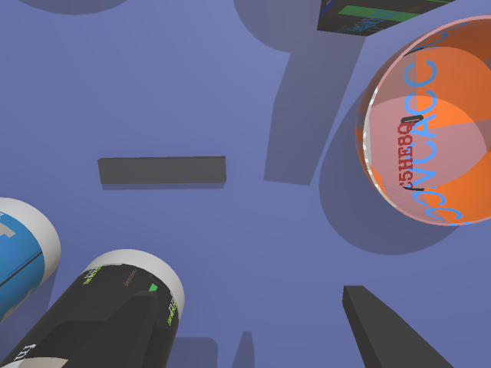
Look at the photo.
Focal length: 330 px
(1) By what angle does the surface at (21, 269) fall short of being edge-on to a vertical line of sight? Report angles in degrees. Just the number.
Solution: 0
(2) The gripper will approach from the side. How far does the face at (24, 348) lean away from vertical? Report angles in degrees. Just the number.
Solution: 0
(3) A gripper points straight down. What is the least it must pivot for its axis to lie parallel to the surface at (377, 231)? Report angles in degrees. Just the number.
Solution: 90
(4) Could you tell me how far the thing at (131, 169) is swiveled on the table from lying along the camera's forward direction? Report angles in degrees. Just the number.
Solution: 86
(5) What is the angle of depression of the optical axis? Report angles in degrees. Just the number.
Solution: 73
